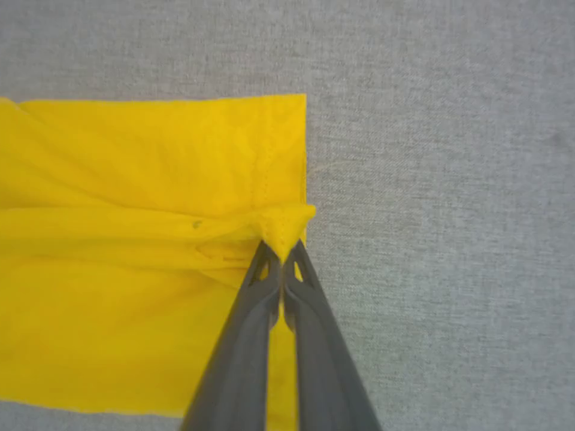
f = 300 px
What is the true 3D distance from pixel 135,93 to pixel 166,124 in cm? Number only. 2.9
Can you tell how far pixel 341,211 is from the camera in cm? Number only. 12.5
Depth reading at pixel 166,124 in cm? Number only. 11.2
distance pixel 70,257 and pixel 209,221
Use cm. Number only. 6.1
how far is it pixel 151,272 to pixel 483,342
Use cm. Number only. 14.0
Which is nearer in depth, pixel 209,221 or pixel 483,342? pixel 209,221
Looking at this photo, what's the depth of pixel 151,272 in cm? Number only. 11.2
